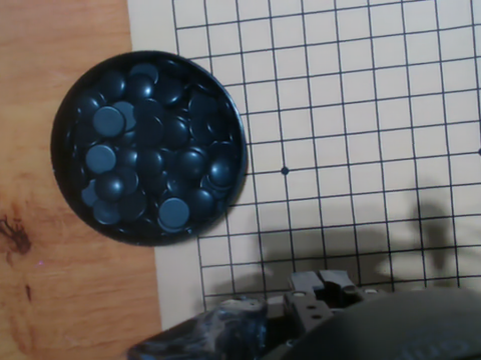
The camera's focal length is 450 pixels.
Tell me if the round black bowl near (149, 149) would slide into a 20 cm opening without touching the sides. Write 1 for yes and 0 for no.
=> 1
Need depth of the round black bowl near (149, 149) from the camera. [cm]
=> 30.9 cm
